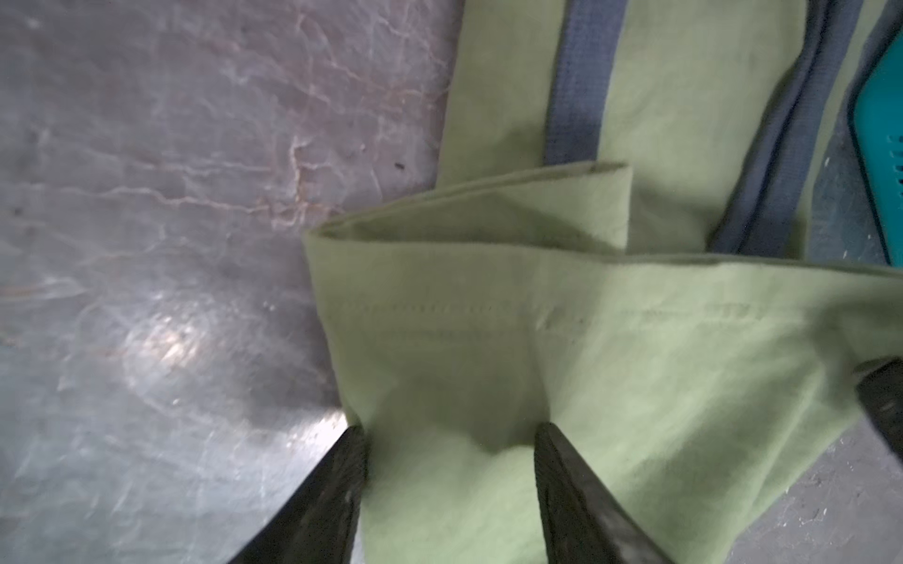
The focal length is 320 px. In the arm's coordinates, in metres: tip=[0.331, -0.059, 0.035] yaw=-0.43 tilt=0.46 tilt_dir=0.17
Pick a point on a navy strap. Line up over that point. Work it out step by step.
Navy strap: pixel (594, 18)
Where the gripper would land: (450, 451)
Error right in the image ≈ 0.041 m
Error up in the image ≈ 0.114 m
Image right, in the arm's axes = (cos(yaw), sin(yaw)) = (cos(-0.43), sin(-0.43)) = (0.909, -0.417)
Image up, in the arm's axes = (-sin(yaw), cos(yaw)) = (0.417, 0.909)
Move = error right * image right + error up * image up = 0.041 * (0.909, -0.417) + 0.114 * (0.417, 0.909) = (0.085, 0.087) m
Goal = tip + move = (0.331, -0.059) + (0.085, 0.087) = (0.416, 0.028) m
Distance to move = sqrt(0.085^2 + 0.087^2) = 0.122 m
Already lined up (within 0.02 m)? 0.122 >= 0.02, so no
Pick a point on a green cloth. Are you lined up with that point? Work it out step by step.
Green cloth: pixel (522, 298)
Where the gripper would land: (450, 451)
Error right in the image ≈ 0.019 m
Error up in the image ≈ 0.044 m
Image right, in the arm's axes = (cos(yaw), sin(yaw)) = (cos(-0.43), sin(-0.43)) = (0.909, -0.417)
Image up, in the arm's axes = (-sin(yaw), cos(yaw)) = (0.417, 0.909)
Move = error right * image right + error up * image up = 0.019 * (0.909, -0.417) + 0.044 * (0.417, 0.909) = (0.036, 0.032) m
Goal = tip + move = (0.331, -0.059) + (0.036, 0.032) = (0.367, -0.027) m
Distance to move = sqrt(0.036^2 + 0.032^2) = 0.048 m
Lined up (within 0.02 m)? 0.048 >= 0.02, so no
